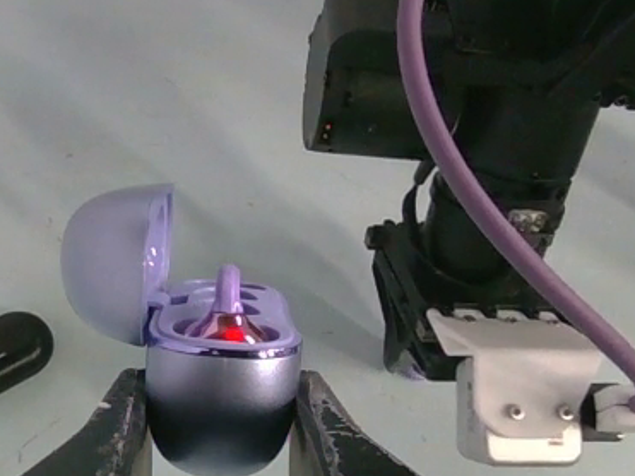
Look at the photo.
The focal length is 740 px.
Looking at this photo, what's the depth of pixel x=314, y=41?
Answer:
0.306 m
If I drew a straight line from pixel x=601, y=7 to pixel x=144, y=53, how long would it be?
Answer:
0.391 m
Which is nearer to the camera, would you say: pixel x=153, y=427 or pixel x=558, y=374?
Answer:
pixel x=153, y=427
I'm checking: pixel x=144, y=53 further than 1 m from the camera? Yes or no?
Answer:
no
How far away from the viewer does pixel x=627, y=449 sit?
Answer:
0.458 m
